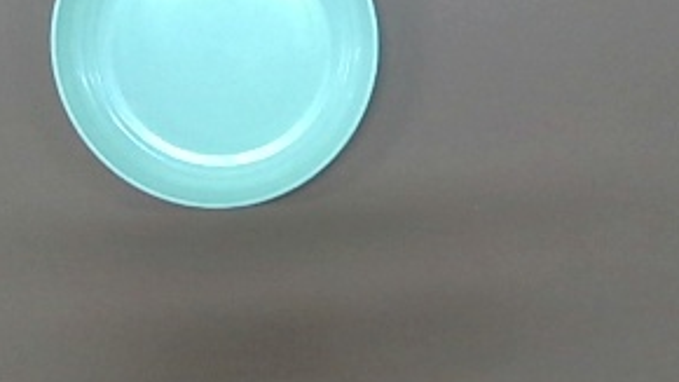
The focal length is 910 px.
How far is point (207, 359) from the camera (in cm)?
60.5
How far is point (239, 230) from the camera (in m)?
0.591
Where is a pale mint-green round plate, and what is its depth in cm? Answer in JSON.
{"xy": [211, 12], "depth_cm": 56.5}
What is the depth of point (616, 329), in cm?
59.8
